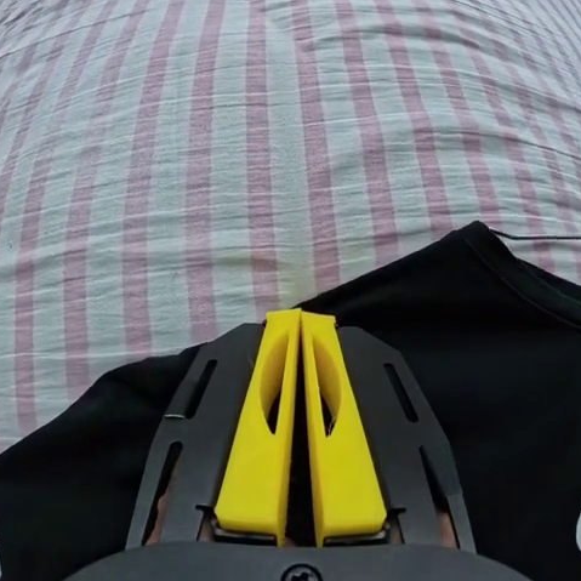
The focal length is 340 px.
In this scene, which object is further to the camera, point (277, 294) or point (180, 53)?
point (180, 53)

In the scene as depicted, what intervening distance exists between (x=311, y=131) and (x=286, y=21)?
135 millimetres

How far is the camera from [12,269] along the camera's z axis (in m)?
0.19

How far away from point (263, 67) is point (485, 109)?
181 mm

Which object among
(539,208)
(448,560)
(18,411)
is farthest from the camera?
(539,208)

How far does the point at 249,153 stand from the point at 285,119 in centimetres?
3.8

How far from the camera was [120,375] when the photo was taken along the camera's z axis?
6.94 inches

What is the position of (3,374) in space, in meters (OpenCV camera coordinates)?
(-0.186, 0.050, 0.170)

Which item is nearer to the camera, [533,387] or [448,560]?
[448,560]

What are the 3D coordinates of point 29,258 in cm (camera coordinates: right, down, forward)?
(-17.3, -2.4, 18.9)

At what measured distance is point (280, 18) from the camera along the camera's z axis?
0.831 feet

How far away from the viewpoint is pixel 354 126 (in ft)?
0.73

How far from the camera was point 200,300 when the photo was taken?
0.624 feet

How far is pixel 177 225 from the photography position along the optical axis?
0.656 ft

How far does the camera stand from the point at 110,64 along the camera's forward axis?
234 mm

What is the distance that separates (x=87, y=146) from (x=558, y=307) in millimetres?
351

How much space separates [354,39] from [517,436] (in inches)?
12.85

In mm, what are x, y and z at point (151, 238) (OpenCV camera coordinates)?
(-84, -33, 197)

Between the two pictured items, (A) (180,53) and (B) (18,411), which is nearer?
(B) (18,411)

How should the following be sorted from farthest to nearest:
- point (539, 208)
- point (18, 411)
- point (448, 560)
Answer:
point (539, 208) > point (18, 411) > point (448, 560)

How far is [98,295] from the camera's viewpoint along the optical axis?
187 mm

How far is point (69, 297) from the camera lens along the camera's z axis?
0.607 feet

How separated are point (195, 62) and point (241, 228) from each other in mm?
155
